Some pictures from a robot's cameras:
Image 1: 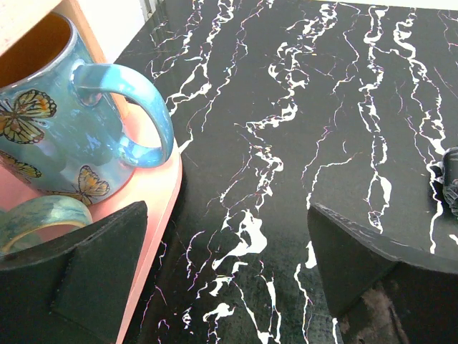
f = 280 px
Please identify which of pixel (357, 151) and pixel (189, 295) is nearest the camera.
pixel (189, 295)

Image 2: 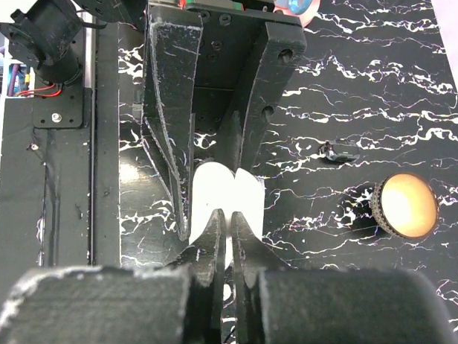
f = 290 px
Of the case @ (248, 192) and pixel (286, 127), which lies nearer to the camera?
case @ (248, 192)

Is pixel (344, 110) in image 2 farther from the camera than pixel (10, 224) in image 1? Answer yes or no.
Yes.

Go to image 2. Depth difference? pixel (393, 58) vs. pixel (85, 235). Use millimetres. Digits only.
200

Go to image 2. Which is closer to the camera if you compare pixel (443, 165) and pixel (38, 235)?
pixel (38, 235)

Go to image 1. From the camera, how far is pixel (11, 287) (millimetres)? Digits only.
57

